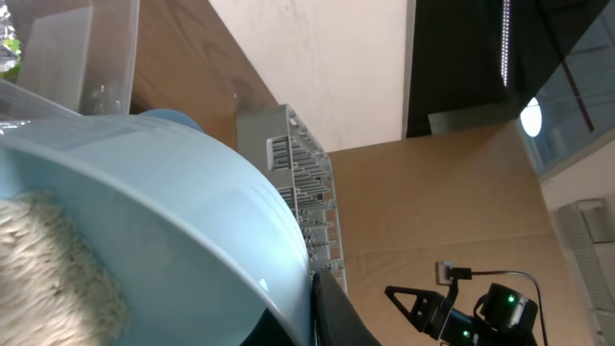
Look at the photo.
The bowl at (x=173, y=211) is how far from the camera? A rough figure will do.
2 inches
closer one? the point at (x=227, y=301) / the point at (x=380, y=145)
the point at (x=227, y=301)
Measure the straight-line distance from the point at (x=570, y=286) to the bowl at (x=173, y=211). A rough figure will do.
48 inches
